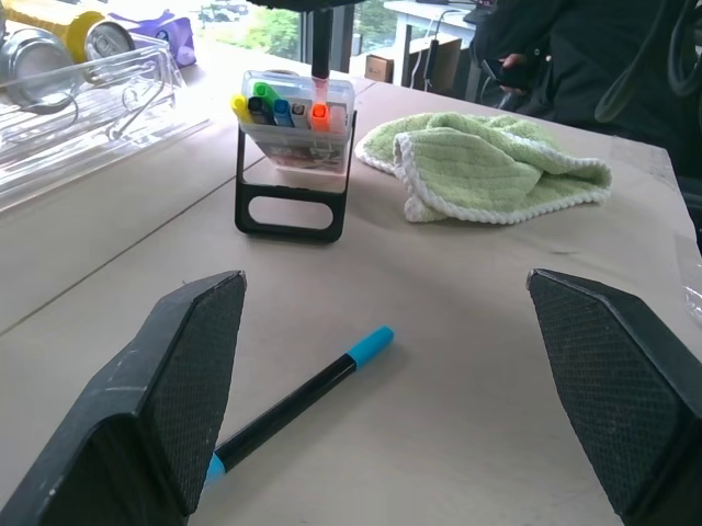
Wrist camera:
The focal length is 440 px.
Prompt: How far does the spot at (193, 239) lie from the point of view of this shot in meters? No need to be exact.
Response: 0.31

Prompt: Please tell me the depth of the spot at (470, 444) as seen from the camera. Report lengths in meters. No need to be exact.
Response: 0.20

Prompt: Estimate the true distance between the spot at (649, 454) and the spot at (153, 128). Report lengths in meters. No need to be exact.
Response: 0.44

Prompt: The spot at (649, 454) and the spot at (348, 258): which one is nearer to the camera?
Response: spot at (649, 454)

